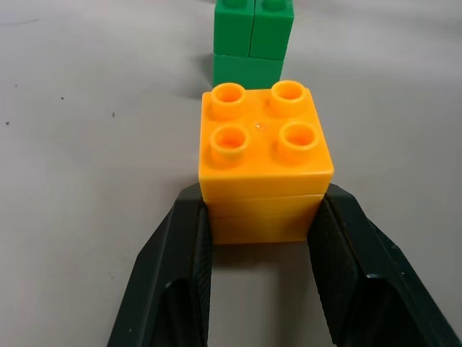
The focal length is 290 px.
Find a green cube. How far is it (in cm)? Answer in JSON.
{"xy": [273, 19], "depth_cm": 10.6}
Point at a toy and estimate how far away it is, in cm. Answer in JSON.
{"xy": [267, 168], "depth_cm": 7.0}
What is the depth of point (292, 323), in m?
0.078
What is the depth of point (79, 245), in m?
0.089
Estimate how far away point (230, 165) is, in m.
0.071
